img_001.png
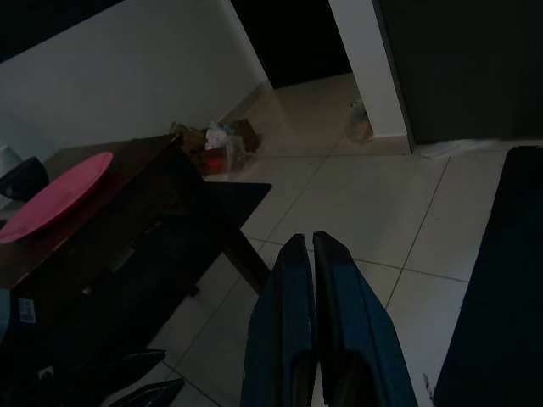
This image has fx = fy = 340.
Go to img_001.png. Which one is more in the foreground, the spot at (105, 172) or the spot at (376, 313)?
The spot at (376, 313).
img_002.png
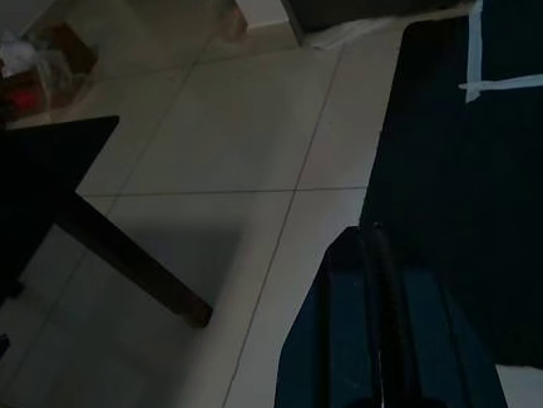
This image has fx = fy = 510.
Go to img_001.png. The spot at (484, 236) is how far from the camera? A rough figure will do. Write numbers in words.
Ninety-six centimetres.
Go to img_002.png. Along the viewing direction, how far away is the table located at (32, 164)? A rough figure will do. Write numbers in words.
Seventy-five centimetres.
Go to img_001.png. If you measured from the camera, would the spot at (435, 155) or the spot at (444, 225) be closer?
The spot at (444, 225).
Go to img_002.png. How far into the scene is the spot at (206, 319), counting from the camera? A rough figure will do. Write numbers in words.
One hundred five centimetres.
